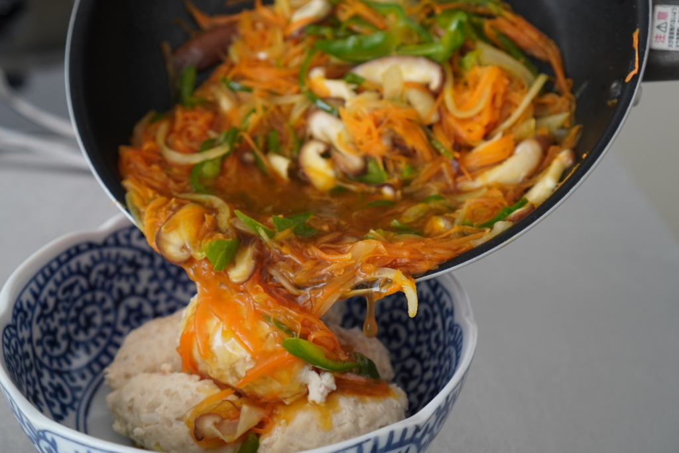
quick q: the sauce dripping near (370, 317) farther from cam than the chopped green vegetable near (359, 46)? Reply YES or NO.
NO.
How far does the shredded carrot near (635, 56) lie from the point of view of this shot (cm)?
35.1 centimetres.
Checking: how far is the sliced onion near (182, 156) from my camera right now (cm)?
40.4 centimetres.
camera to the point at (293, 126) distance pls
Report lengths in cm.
42.8 centimetres.
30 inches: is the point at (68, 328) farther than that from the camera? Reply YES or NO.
NO.
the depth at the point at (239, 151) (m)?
0.416 metres.
